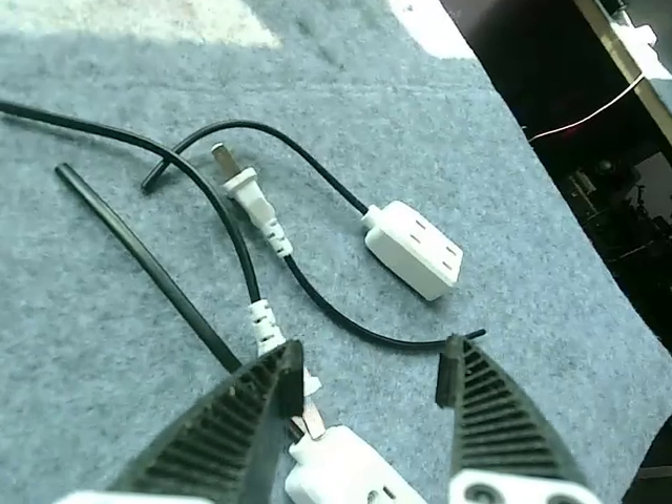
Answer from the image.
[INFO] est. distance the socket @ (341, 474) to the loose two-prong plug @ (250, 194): 0.112 m
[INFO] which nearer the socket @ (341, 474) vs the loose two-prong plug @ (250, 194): the socket
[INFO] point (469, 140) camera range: 0.337 m
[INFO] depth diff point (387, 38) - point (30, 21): 0.143 m
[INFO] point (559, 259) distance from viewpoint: 0.341 m
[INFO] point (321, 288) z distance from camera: 0.215 m
